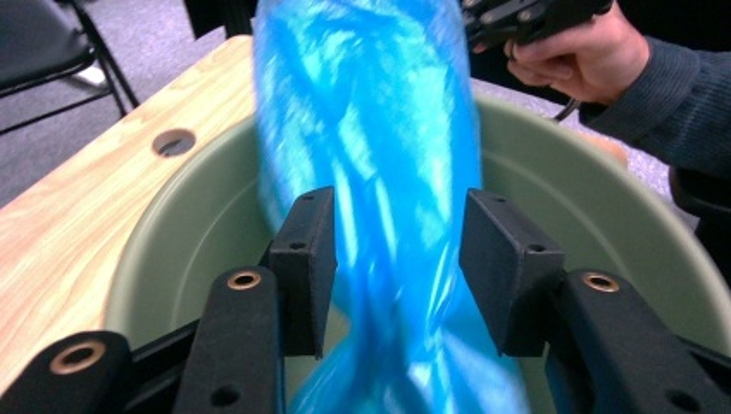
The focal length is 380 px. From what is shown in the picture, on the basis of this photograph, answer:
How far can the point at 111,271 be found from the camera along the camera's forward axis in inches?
13.33

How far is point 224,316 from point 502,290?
0.055 m

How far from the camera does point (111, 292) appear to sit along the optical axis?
0.399 feet

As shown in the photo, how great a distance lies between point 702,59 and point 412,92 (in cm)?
26.3

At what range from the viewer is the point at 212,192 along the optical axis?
168 millimetres

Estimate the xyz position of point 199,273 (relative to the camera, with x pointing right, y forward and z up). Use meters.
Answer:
(-0.074, 0.166, -0.029)

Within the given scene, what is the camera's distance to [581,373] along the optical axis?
6.3cm

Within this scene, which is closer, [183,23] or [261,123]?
[261,123]

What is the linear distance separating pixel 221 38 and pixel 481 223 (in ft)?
6.356

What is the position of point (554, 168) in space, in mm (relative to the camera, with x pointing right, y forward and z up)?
(97, 192, 20)

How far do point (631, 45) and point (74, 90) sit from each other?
1.775 metres

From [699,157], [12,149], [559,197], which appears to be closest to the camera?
[559,197]

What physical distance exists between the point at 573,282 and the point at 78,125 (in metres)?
1.674

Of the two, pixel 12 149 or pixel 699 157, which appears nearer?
pixel 699 157

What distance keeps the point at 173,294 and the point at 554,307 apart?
13.6 centimetres

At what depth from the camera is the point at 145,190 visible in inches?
15.64

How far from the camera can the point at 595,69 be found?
0.277m

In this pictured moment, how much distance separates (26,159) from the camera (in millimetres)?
1215

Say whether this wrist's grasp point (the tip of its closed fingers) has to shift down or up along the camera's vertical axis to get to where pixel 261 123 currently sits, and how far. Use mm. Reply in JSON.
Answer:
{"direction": "up", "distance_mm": 46}

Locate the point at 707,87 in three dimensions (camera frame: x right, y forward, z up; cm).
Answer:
(25.5, 27.7, 9.0)

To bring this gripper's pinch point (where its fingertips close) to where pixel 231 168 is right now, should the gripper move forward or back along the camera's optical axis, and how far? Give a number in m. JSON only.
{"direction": "forward", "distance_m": 0.061}

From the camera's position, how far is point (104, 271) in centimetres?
33.8

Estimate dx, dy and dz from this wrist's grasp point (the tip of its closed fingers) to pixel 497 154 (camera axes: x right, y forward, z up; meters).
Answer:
(0.064, 0.095, 0.037)

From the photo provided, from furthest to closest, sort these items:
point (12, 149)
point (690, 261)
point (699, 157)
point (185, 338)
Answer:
point (12, 149) → point (699, 157) → point (690, 261) → point (185, 338)

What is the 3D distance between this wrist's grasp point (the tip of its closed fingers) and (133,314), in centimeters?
9.0

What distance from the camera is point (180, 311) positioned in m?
0.150

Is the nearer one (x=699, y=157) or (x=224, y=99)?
(x=699, y=157)
